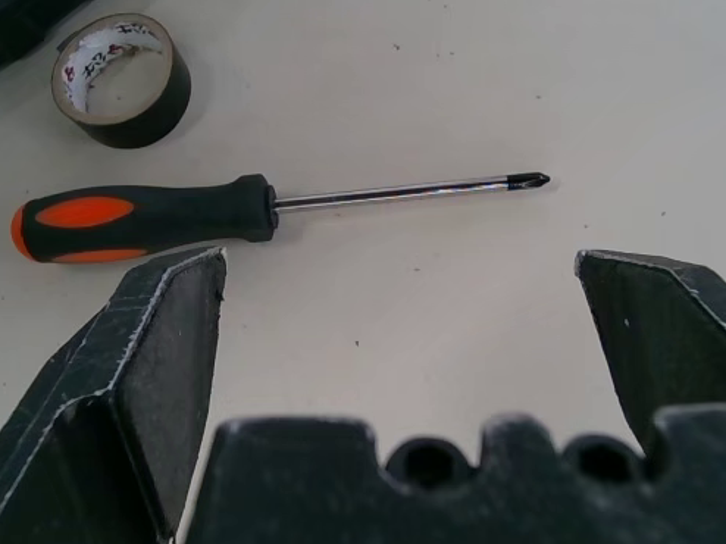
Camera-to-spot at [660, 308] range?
Approx. 78 millimeters.
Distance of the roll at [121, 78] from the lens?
Approx. 233 millimeters.
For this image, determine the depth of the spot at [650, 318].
Approx. 81 millimeters.
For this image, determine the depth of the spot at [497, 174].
Approx. 210 millimeters.
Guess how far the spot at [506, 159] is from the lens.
Approx. 211 millimeters.
